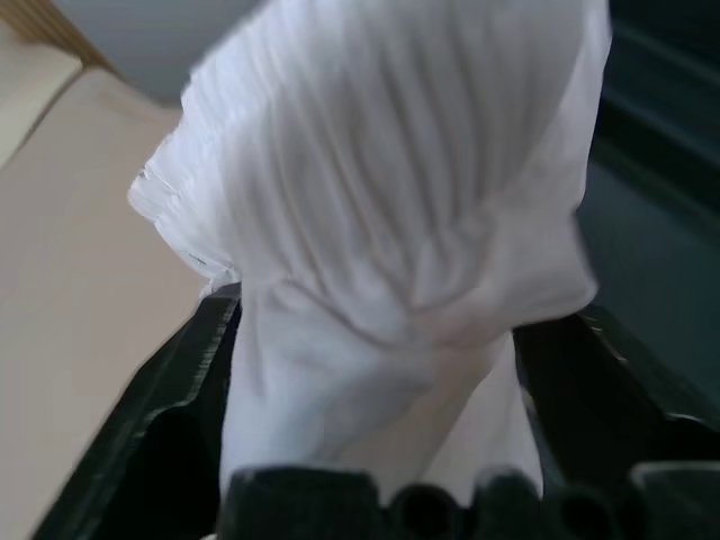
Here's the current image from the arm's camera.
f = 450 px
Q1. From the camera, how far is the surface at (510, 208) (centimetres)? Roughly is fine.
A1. 7

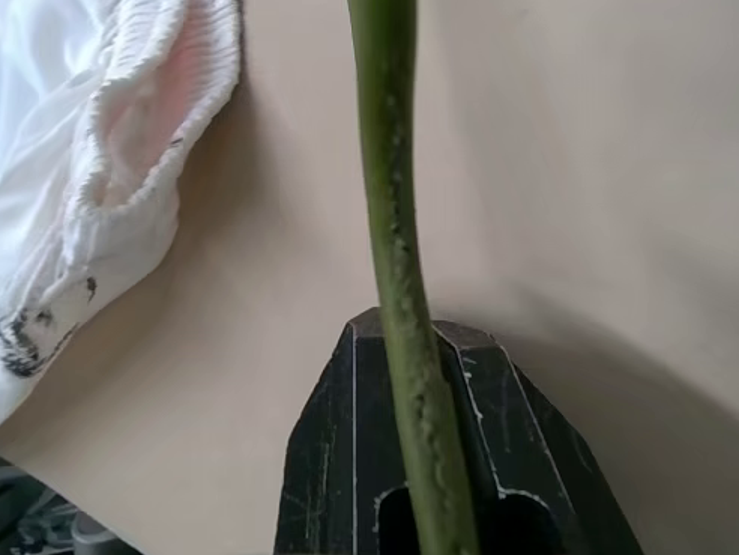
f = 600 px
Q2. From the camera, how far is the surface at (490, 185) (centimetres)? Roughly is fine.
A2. 10

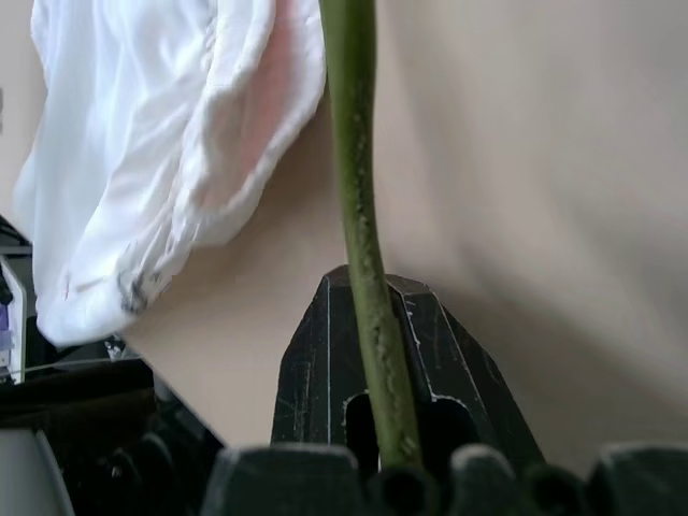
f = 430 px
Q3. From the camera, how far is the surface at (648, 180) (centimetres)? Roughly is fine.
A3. 8

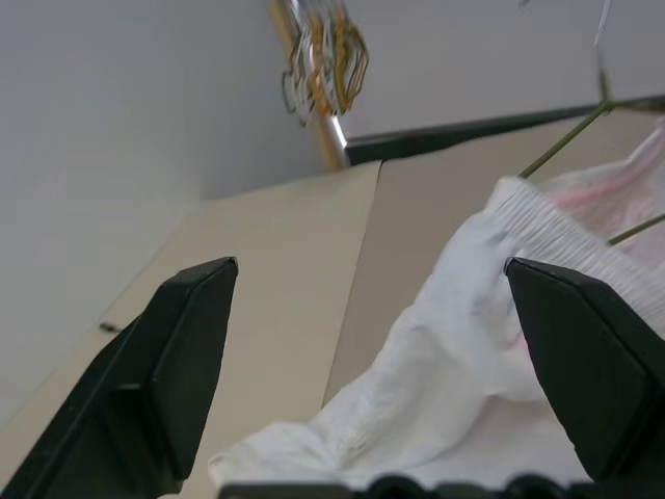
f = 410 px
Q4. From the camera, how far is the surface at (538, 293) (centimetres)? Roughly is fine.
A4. 9

